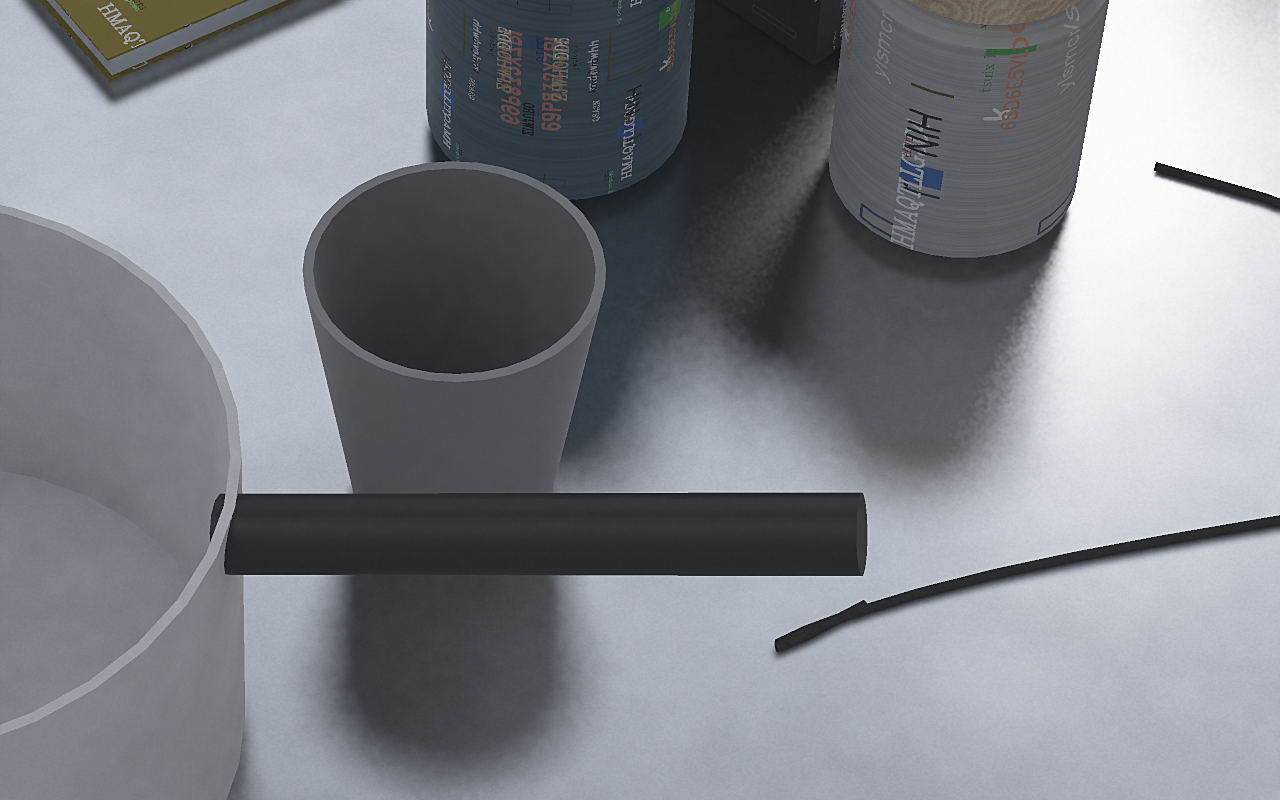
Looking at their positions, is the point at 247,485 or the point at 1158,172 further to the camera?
the point at 1158,172

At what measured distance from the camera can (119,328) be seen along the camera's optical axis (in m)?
1.11

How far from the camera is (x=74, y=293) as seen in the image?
1.11 m

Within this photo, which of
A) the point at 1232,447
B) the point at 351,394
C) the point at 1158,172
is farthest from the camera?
the point at 1158,172

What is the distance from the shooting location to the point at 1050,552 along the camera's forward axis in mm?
1180

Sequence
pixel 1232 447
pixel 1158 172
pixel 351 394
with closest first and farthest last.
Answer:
pixel 351 394 → pixel 1232 447 → pixel 1158 172

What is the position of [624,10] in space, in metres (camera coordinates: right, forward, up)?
(-0.005, 1.206, 0.121)

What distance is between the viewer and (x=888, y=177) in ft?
4.06

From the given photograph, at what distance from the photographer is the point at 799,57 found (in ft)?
4.33

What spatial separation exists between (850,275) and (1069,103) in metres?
0.09

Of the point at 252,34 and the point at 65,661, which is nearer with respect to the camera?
the point at 65,661

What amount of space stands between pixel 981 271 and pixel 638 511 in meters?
0.28

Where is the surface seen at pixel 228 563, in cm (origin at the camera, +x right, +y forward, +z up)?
(-10.9, 103.0, -4.3)

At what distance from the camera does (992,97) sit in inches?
47.21

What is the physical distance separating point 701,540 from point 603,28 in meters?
0.26

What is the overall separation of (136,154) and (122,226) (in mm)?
33

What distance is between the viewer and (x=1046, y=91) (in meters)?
1.20

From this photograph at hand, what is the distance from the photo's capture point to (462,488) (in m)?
1.14

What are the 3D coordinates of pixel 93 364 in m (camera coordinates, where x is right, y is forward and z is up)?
(-0.158, 1.126, 0.010)

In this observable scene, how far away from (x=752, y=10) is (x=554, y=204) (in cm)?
21.0

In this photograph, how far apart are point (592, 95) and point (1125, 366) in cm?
18.9

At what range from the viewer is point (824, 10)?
1.30m

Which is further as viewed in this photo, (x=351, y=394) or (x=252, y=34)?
(x=252, y=34)
